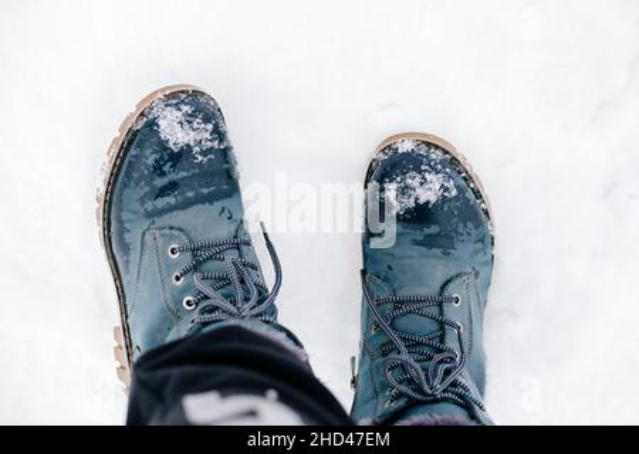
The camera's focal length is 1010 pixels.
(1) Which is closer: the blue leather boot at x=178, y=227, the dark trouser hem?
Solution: dark trouser hem
